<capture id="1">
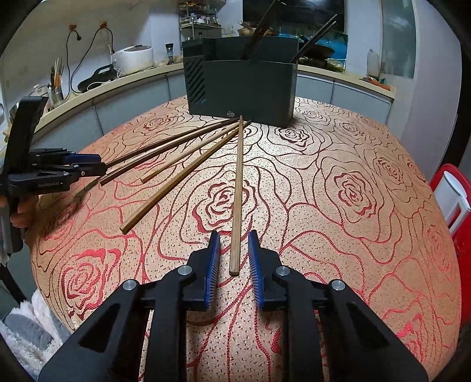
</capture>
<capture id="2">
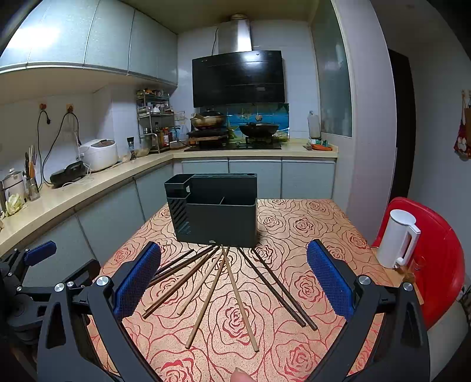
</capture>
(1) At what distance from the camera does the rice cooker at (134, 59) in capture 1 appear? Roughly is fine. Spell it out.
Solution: Seven hundred fifty-nine millimetres
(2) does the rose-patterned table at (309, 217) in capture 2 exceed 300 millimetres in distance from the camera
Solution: Yep
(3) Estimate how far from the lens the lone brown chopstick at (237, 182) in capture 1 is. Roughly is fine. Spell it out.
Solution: One hundred eighty-one millimetres
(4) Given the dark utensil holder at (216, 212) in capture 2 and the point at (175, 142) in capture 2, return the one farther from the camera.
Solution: The point at (175, 142) in capture 2
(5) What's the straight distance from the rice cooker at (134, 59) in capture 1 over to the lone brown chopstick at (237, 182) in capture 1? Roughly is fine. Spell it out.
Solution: One thousand one hundred seventy-four millimetres
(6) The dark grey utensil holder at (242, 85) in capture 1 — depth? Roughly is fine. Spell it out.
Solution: Two hundred sixty-seven millimetres
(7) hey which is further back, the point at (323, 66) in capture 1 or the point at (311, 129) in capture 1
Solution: The point at (323, 66) in capture 1
